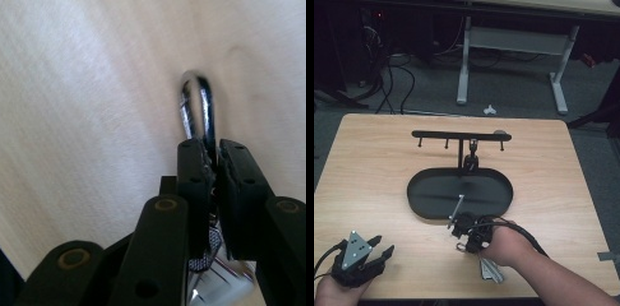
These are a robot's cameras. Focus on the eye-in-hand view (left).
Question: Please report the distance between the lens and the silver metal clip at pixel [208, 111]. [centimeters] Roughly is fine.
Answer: Around 11cm.

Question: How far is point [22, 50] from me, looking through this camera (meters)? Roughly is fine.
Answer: Around 0.12m.

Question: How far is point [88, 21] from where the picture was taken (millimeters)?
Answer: Around 112mm.

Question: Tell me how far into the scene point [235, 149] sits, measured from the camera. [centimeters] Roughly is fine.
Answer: Around 9cm.

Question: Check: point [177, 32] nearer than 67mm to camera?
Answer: No.

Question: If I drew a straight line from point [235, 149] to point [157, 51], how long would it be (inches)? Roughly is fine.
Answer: Around 2in.

